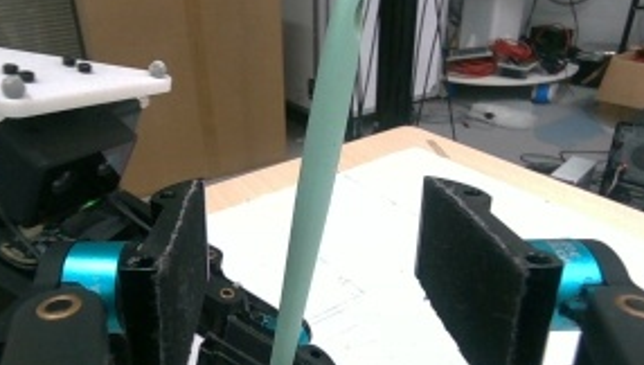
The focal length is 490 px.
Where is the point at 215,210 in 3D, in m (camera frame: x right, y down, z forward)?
(-0.124, 0.032, 0.552)

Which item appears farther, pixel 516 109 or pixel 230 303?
pixel 516 109

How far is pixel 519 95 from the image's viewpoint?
2.948m

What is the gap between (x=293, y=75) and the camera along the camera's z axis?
235.7 centimetres

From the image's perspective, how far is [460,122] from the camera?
8.440ft

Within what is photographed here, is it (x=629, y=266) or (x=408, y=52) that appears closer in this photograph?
(x=629, y=266)

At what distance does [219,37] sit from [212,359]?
1.797 metres

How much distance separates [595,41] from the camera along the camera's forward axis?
3165mm

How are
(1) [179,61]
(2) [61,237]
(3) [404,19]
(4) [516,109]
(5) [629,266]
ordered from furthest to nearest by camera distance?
(4) [516,109], (1) [179,61], (3) [404,19], (5) [629,266], (2) [61,237]

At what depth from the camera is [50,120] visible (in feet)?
0.510

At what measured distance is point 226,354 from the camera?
0.478ft

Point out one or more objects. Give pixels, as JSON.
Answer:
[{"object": "teal handle", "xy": [316, 174]}]

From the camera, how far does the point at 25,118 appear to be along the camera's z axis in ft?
0.486

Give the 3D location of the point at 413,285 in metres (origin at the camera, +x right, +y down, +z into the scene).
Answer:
(0.076, 0.088, 0.427)

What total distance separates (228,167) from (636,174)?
1408 mm

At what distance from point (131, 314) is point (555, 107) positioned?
9.836 ft

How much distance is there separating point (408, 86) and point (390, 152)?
2.741ft

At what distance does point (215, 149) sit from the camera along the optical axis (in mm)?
1963
